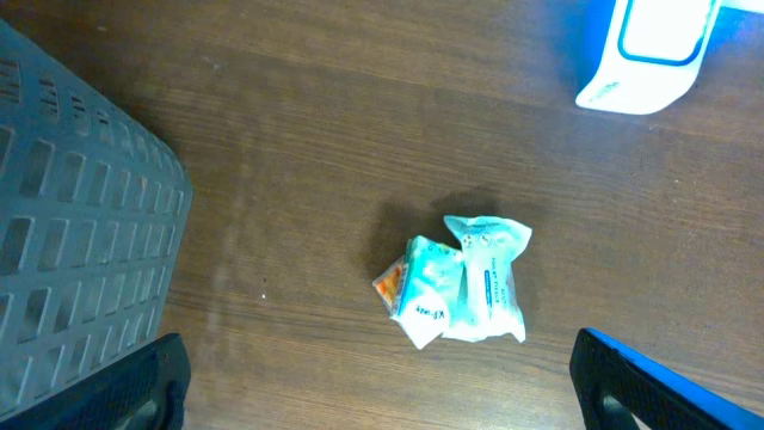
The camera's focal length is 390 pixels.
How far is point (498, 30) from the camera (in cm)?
41.2
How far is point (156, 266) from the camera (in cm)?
33.5
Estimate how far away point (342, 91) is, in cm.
40.2
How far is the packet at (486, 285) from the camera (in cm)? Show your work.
True span ≈ 11.1 cm
Opposite edges: (485, 337), (488, 217)
Apparent span = √((488 − 485)² + (337 − 217)²) = 120 px
Depth = focal length × true span ÷ apparent span = 390 × 11.1 ÷ 120 = 36.1 cm
